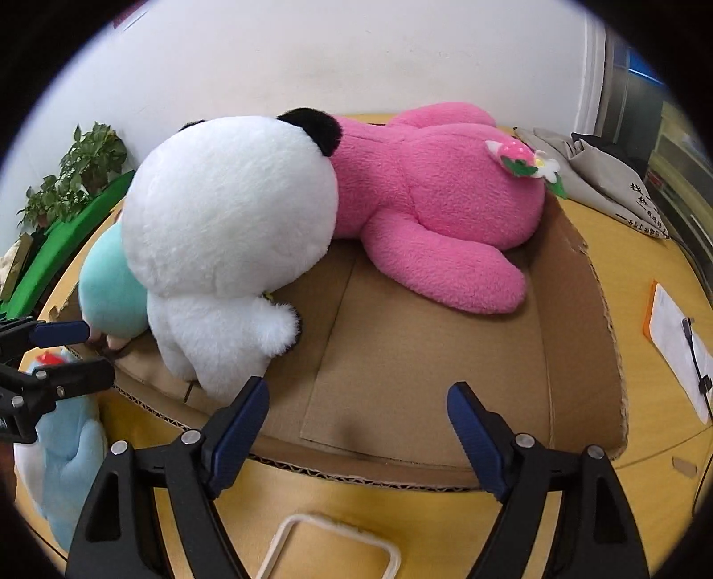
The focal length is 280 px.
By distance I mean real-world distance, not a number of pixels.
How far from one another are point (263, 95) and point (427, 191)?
748mm

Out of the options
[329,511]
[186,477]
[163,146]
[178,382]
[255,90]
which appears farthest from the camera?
[255,90]

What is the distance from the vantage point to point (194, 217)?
11.2 cm

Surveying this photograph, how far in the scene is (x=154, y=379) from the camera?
0.184 meters

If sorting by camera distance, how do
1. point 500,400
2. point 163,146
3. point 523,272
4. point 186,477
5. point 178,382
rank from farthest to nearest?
point 523,272, point 178,382, point 500,400, point 163,146, point 186,477

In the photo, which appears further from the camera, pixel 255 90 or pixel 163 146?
pixel 255 90

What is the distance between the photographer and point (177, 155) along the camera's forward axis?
10.5cm

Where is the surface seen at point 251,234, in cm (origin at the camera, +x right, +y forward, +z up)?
(-5.3, 12.5, 3.6)

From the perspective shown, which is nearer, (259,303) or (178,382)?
(259,303)

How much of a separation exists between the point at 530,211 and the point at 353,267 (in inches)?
6.64

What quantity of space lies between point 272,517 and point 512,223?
28.6cm

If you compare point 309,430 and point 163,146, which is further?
point 309,430

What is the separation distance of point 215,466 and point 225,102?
0.964 m

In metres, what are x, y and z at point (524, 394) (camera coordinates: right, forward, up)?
(0.116, 0.160, -0.061)

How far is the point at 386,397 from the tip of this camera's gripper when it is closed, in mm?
51

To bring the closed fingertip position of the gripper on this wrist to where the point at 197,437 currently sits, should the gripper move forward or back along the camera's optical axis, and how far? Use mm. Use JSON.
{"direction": "back", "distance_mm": 61}

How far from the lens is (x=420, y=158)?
19.3 cm

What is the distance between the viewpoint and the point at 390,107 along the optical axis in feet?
1.989

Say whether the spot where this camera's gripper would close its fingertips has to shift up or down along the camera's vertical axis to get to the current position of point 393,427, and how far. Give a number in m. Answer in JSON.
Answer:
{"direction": "down", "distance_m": 0.039}

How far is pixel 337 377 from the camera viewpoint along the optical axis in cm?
18.3

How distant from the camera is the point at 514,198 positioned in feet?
0.623

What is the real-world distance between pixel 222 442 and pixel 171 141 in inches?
6.07

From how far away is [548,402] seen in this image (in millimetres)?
153

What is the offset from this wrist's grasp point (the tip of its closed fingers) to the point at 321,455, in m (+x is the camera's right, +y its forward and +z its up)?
(-0.022, 0.012, -0.049)

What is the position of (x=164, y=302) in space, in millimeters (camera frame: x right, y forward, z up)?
(-113, 132, 3)

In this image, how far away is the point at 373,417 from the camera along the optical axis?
16.6 cm

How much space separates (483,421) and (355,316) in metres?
0.140
